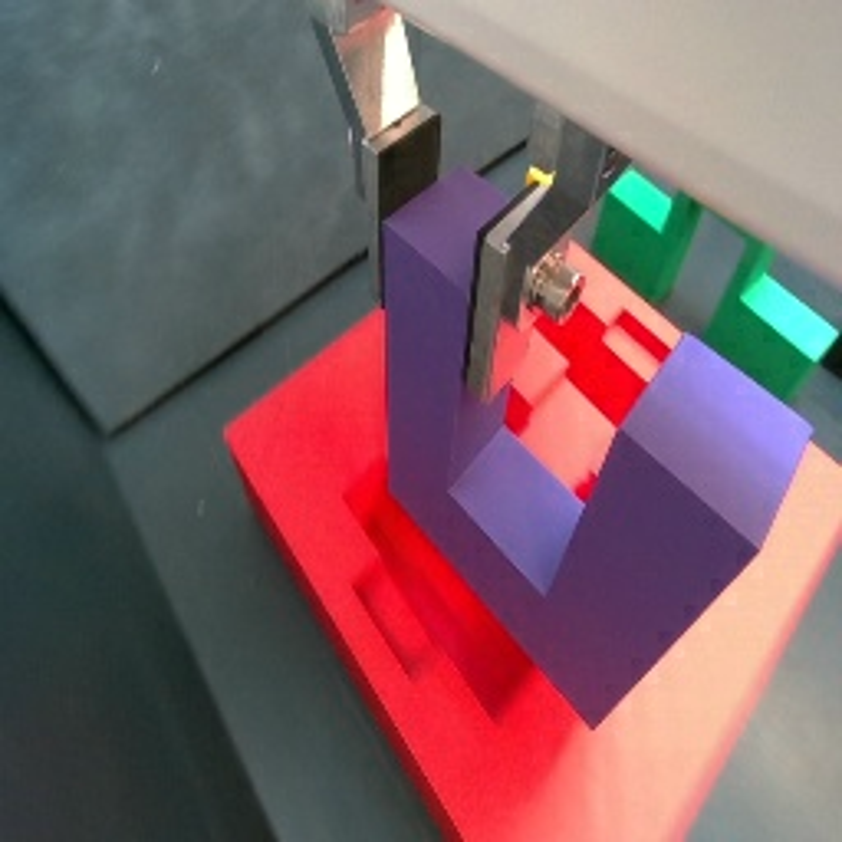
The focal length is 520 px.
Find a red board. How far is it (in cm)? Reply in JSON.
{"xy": [491, 751], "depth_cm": 19.8}
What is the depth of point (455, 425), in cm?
16.2
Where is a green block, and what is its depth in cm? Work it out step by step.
Location: (646, 235)
Endpoints: (601, 214), (683, 255)
Apparent size = √((683 - 601)² + (255 - 214)²) = 92 px
Actual size ≈ 6.3 cm
Depth = focal length · actual size / apparent size = 520 · 6.3 / 92 = 35.6 cm
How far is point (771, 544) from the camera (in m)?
0.237
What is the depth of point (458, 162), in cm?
43.8
